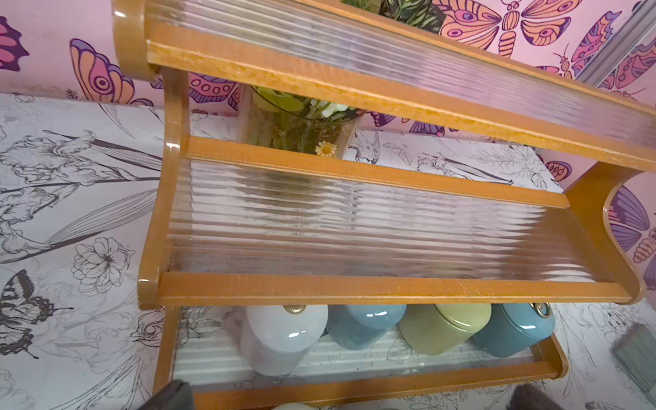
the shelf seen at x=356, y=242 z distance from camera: 28.5 cm.
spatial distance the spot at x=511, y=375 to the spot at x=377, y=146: 43.1 cm.
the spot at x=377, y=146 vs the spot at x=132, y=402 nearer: The spot at x=132, y=402.
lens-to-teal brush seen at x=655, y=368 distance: 47.0 cm.
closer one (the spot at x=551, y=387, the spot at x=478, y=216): The spot at x=478, y=216.
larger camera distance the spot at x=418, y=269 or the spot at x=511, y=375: The spot at x=511, y=375.
